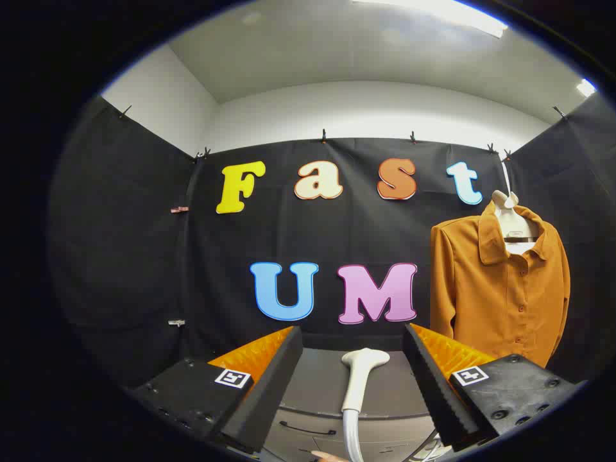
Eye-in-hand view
The camera sees the orange-brown button shirt at pixel <502, 288> at a depth of 0.288 m.
Point <248, 153> sits 1.143 m from the camera.
Seen from the camera, point <357, 171> lies at a depth of 1.009 m.
Judging by eye, point <409, 169> is 0.958 m from the camera.
Going straight from the orange-brown button shirt at pixel <502, 288> to point <357, 171> covers 0.891 m.
Of point <445, 380> and point <194, 186>, the camera is closer to point <445, 380>.
A straight line from point <248, 153> to point <194, 186> would be 0.412 m long.
